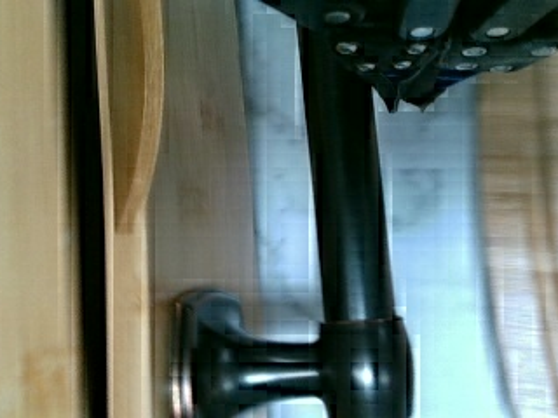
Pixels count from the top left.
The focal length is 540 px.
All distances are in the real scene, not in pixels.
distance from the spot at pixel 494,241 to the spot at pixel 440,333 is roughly 4.2 cm
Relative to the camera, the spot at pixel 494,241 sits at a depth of 19.7 cm.
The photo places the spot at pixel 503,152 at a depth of 20.0 cm.
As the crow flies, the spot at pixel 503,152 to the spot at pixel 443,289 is 5.7 cm.
